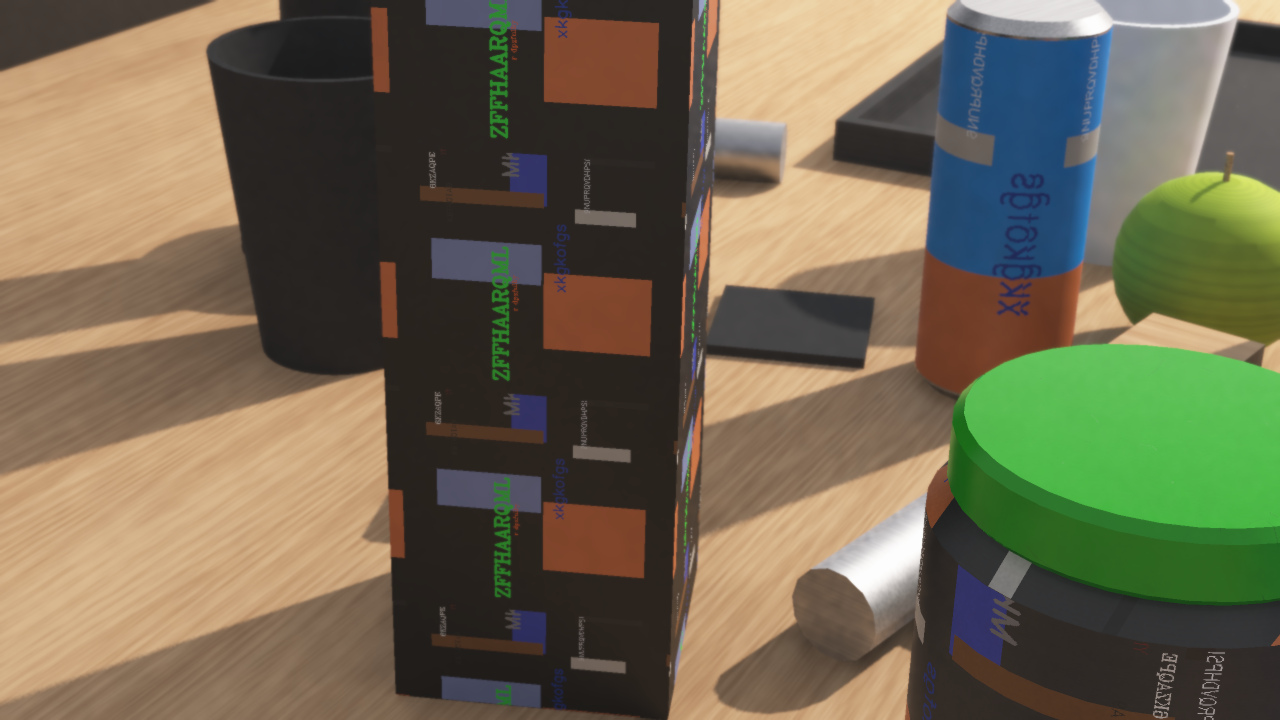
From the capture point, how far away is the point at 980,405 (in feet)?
1.187

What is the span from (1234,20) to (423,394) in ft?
1.389

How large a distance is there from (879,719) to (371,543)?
163 millimetres

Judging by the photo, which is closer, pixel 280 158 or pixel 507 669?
pixel 507 669

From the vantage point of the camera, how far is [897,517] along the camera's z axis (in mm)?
536

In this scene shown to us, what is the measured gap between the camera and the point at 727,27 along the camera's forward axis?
110.2 centimetres

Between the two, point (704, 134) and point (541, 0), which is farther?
point (704, 134)

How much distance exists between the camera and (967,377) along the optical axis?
2.145 ft

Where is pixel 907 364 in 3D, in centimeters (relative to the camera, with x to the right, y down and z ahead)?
(9.5, 0.2, 69.0)

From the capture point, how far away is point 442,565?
0.479m

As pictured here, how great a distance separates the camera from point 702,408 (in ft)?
1.741

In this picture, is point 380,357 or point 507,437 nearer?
point 507,437

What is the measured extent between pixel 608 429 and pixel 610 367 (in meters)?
0.016

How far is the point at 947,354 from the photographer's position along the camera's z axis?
2.151 ft

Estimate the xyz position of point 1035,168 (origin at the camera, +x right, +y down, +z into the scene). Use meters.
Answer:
(0.126, -0.061, 0.619)

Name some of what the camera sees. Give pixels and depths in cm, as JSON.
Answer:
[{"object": "cup", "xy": [305, 185], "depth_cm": 63.4}, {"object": "tile", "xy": [791, 326], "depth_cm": 70.8}]

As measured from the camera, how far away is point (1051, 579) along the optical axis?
0.335 meters

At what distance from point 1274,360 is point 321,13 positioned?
0.369m
